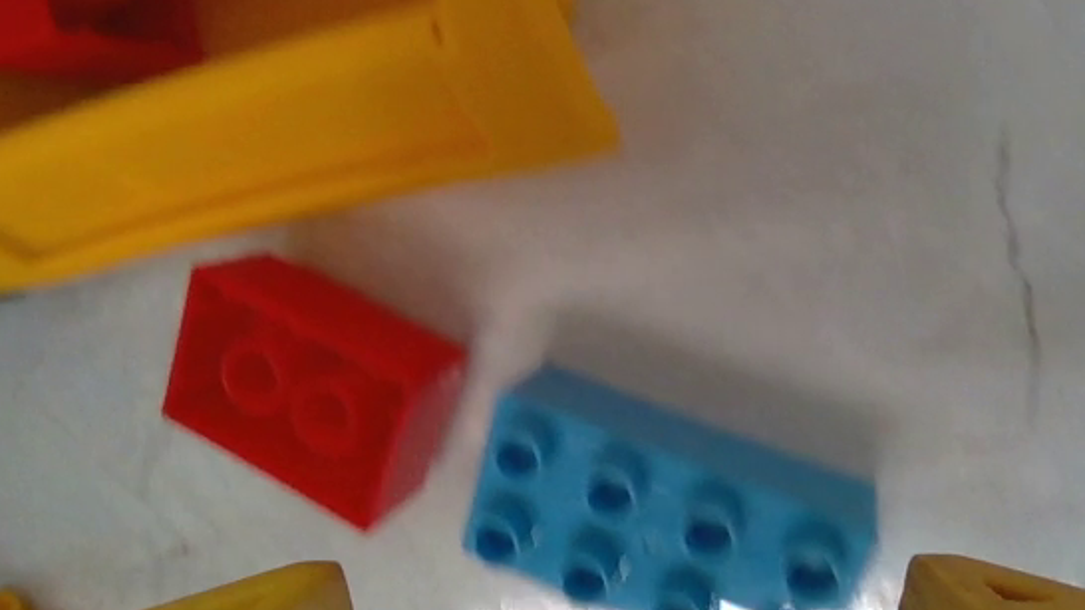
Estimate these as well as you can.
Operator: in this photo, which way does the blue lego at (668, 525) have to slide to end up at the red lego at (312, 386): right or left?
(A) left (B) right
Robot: (A) left
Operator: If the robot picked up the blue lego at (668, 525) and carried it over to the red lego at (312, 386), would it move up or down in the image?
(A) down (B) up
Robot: (B) up
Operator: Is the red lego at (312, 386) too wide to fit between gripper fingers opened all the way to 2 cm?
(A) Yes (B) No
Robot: (A) Yes
